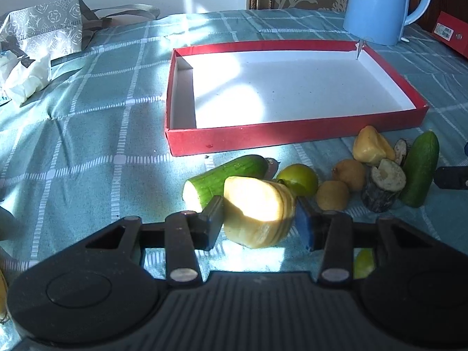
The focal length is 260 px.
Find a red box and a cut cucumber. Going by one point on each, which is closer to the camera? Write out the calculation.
Red box: at (462, 37), depth: about 53.0 cm
Cut cucumber: at (199, 189), depth: about 18.0 cm
Comparison: 18.0 < 53.0
Answer: cut cucumber
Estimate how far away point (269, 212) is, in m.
0.133
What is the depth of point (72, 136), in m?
0.247
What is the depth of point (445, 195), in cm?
22.1
